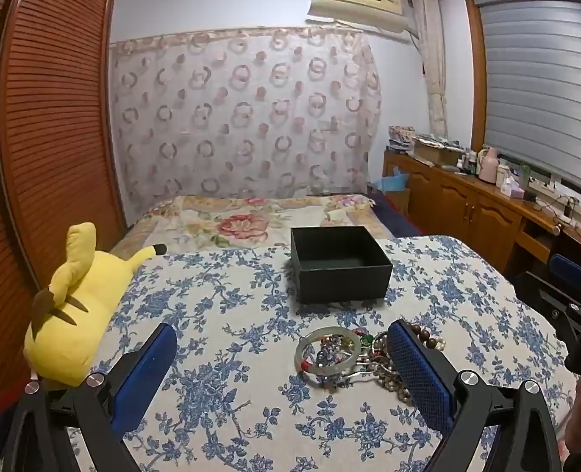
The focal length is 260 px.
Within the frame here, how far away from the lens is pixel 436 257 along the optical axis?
459mm

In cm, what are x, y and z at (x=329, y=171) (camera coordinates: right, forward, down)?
(35.4, 227.6, -58.0)

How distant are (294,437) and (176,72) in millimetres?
2325

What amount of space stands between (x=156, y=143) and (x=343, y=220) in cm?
165.8

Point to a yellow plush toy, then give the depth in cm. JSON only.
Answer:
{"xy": [74, 314], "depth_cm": 40.2}

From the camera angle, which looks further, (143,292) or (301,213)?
(301,213)

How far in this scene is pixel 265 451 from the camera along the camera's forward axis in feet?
0.542

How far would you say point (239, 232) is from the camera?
1184 millimetres

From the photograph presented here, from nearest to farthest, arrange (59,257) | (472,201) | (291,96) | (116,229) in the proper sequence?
(59,257) < (116,229) < (472,201) < (291,96)

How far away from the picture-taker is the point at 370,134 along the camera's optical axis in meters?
2.166

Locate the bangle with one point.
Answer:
(329,354)

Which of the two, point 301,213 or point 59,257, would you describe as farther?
point 301,213

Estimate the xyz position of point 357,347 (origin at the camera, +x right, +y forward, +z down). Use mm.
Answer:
(71, 249, 115)

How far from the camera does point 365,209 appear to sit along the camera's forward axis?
4.722 ft

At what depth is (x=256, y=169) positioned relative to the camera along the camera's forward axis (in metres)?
2.168

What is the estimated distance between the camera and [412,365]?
3.18 inches

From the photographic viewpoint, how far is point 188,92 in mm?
1774

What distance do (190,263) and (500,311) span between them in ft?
1.761

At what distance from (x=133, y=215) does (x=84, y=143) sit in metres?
1.437
